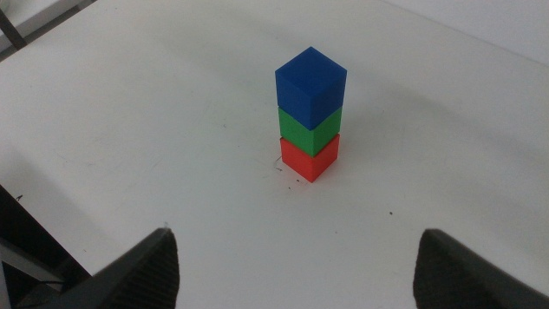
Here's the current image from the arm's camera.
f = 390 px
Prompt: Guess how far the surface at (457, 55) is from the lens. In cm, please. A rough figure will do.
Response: 61 centimeters

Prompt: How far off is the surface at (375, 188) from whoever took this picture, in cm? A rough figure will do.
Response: 48 centimeters

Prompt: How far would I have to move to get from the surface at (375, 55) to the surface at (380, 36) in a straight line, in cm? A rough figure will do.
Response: 5 centimeters

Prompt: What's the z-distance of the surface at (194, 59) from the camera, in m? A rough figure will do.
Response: 0.62 meters

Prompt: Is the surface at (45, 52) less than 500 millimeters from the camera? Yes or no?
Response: No

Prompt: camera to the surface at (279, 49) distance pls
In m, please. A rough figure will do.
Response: 0.63 meters

